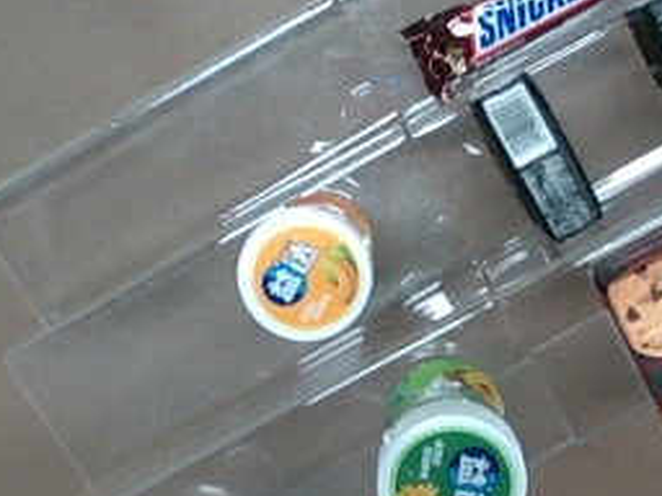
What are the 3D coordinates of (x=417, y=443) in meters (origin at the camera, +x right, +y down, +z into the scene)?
(0.031, 0.070, 0.368)

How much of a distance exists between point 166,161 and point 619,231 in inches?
9.83

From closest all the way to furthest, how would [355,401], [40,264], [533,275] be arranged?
1. [533,275]
2. [355,401]
3. [40,264]

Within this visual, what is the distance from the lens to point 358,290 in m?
0.403

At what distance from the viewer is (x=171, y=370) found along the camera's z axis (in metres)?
0.594

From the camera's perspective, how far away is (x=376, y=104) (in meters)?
0.565

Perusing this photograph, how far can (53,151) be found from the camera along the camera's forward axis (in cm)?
58.8

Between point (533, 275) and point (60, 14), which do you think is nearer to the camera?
point (533, 275)

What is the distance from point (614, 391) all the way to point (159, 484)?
24.2 cm

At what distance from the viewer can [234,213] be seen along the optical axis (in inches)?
22.81

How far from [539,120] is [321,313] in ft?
0.403

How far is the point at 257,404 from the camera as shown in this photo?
0.586 metres

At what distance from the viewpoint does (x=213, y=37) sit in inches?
22.51

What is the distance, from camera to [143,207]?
58.7cm

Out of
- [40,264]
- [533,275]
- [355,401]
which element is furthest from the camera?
[40,264]

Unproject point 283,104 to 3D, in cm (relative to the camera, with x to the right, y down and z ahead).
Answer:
(-2.5, -7.8, 56.9)

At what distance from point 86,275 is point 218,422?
0.362ft

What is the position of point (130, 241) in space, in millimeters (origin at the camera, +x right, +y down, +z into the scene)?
(-110, -3, 590)

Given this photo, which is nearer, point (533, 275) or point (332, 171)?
point (533, 275)

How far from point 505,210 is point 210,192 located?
16.5cm

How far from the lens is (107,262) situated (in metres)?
0.593

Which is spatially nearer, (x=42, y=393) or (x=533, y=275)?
(x=533, y=275)

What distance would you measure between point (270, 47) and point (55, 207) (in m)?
0.149
